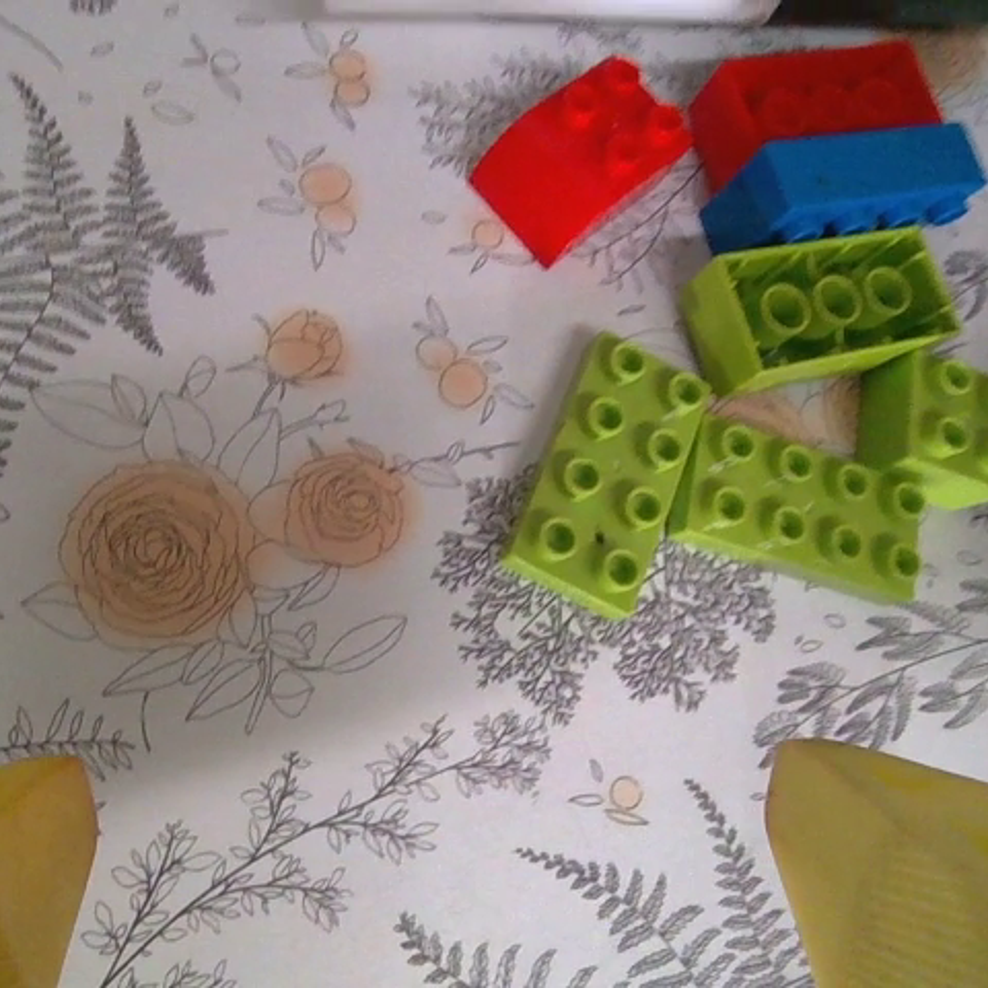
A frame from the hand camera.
(1) If x runs from the photo's left edge rightward, is the blue brick seen at <875, 180>'s x minus the red lego seen at <593, 143>'s x positive?
Solution: yes
(2) After a horizontal flip of this frame, like a selfie preview, where would the blue brick seen at <875, 180> appear: left or right?
Solution: left
